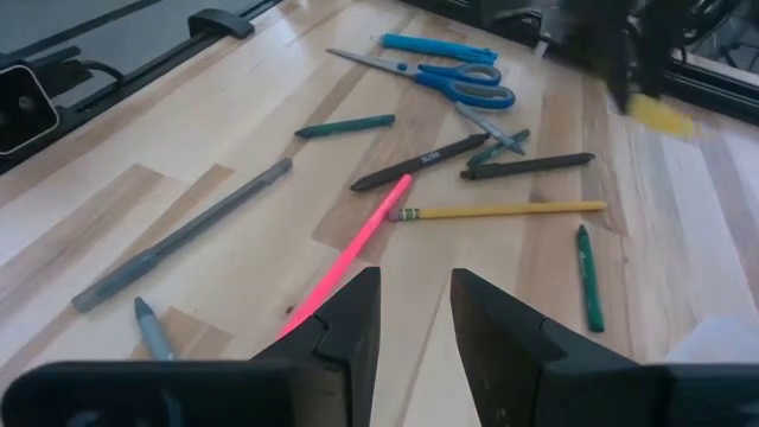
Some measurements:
Rotate the picture so its right edge becomes the top. Is the green pen at pixel (594,312) now below or above the black pen at pixel (391,173)?
Answer:
Above.
If you guide a person facing the camera toward the green pen at pixel (594,312) by clock directions, with 12 straight ahead, is it closer to 9 o'clock or 3 o'clock?
Answer:
9 o'clock.
